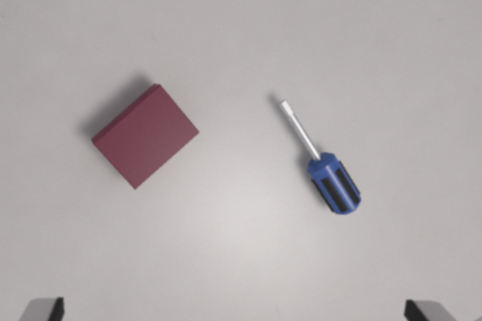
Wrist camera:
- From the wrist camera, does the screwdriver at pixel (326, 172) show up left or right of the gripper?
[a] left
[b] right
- [b] right
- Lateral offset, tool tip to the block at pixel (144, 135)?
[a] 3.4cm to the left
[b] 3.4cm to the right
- [a] 3.4cm to the left
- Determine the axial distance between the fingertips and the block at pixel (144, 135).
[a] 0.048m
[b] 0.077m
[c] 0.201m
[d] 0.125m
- [c] 0.201m
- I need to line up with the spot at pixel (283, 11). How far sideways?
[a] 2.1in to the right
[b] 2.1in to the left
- [a] 2.1in to the right
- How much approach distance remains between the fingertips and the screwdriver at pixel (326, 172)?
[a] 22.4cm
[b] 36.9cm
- [a] 22.4cm
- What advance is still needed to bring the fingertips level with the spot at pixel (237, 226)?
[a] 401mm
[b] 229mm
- [b] 229mm
